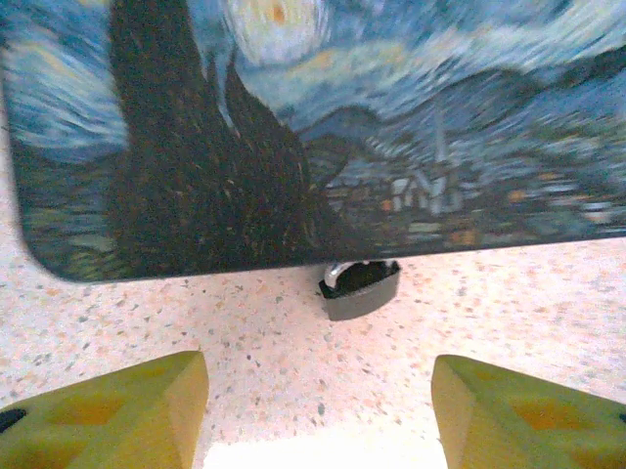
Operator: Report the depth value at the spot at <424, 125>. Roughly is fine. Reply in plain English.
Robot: Roughly 9 cm.
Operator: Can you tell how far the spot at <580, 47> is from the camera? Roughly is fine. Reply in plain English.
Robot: Somewhere near 10 cm.
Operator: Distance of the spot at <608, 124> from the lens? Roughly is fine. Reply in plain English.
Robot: 10 cm.
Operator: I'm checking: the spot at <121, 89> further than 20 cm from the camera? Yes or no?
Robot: no
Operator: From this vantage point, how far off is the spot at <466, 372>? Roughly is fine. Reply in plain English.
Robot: Maybe 8 cm.
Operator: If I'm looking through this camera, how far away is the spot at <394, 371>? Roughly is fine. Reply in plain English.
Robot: About 18 cm from the camera.
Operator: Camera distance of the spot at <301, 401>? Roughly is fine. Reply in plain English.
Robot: About 17 cm.
